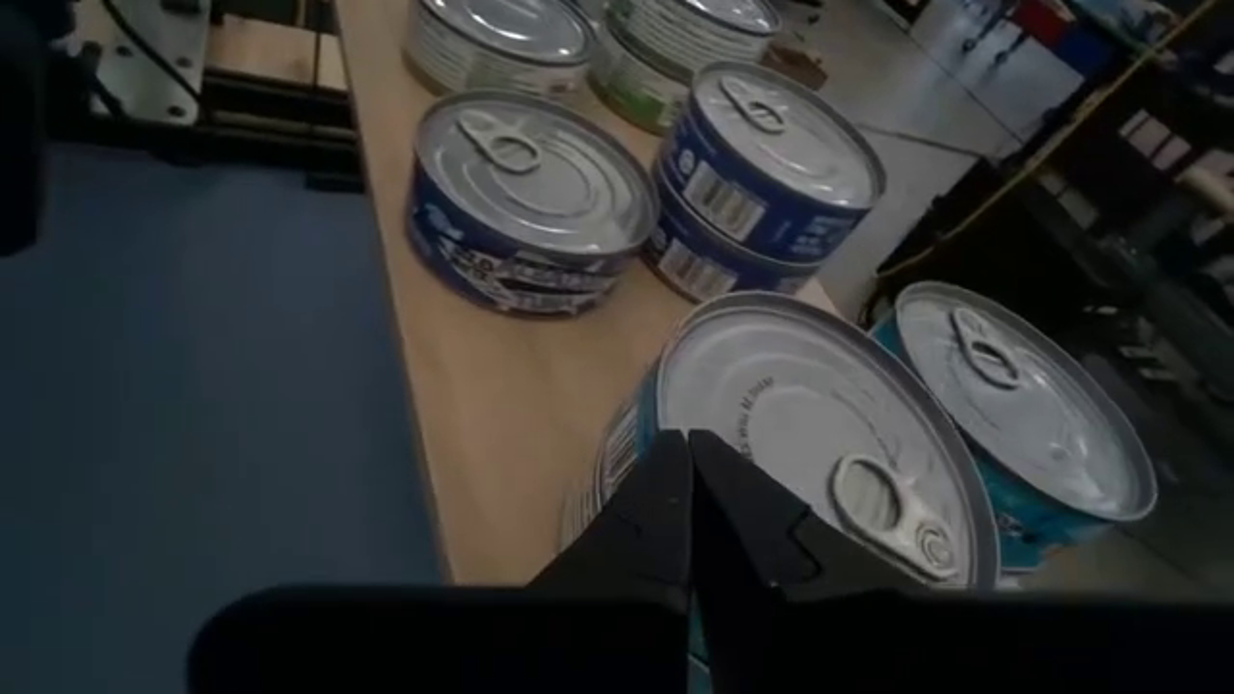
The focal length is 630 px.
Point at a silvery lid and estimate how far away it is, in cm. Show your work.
Location: (542, 176)
Edge pixels: (424, 117), (649, 229)
Size in pixels = sqrt((649 - 424)^2 + (229 - 117)^2) = 251 px
Actual size ≈ 8.2 cm
Depth = focal length * actual size / size in pixels = 630 * 8.2 / 251 = 20.6 cm
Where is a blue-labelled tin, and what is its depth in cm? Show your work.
Location: (774, 166)
Edge pixels: (687, 104), (855, 226)
Size in pixels = sqrt((855 - 687)^2 + (226 - 104)^2) = 208 px
Actual size ≈ 7.4 cm
Depth = focal length * actual size / size in pixels = 630 * 7.4 / 208 = 22.4 cm
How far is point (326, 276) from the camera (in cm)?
37.1
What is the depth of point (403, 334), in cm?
18.7
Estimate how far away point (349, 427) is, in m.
0.32
